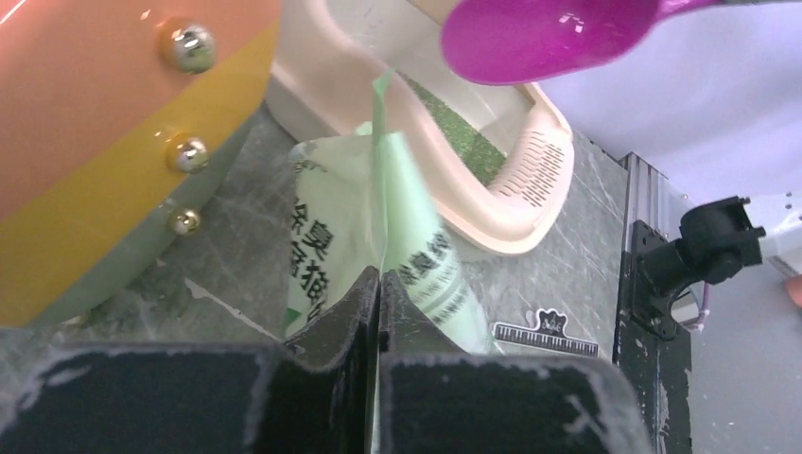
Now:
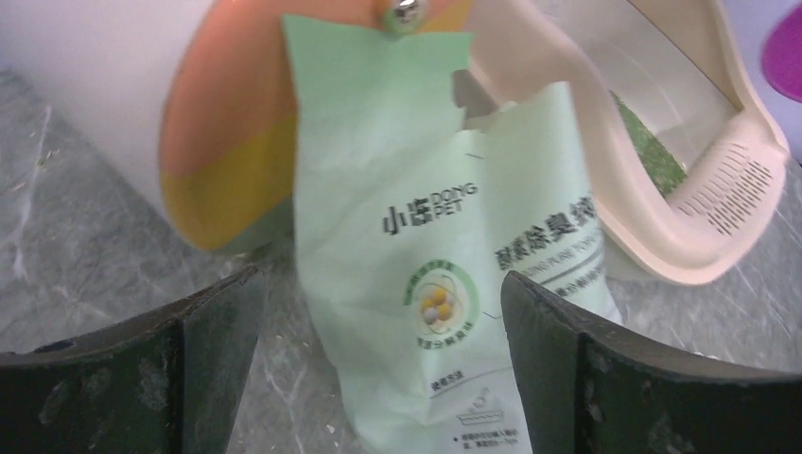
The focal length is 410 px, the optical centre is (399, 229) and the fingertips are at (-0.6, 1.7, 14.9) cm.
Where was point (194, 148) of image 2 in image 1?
out of view
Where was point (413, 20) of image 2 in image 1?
[205, 58]
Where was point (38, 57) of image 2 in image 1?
out of view
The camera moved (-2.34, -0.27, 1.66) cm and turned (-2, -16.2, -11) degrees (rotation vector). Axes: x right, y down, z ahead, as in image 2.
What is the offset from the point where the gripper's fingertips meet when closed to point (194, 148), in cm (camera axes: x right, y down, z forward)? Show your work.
Match in image 1: out of view, so can't triangulate
Estimated depth ≈ 14.4 cm
Right of the camera = (x - centre x) * depth / focal length = (194 - 399) * 14.4 / 410 = -7.2 cm
Down from the camera = (y - centre y) * depth / focal length = (148 - 229) * 14.4 / 410 = -2.8 cm
Offset = (right, down, depth) - fingertips = (-7.2, -2.8, 14.4) - (-0.6, 1.7, 14.9) = (-6.6, -4.5, -0.5) cm
Would closing now pinch that exact spot? no
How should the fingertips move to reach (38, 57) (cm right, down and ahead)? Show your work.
Match in image 1: out of view, so can't triangulate
Estimated depth ≈ 15.5 cm
Right of the camera ≈ -13.9 cm
Down from the camera ≈ -6.6 cm
Offset = (right, down, depth) - fingertips = (-13.9, -6.6, 15.5) - (-0.6, 1.7, 14.9) = (-13.3, -8.3, 0.6) cm
Would closing now pinch that exact spot? no
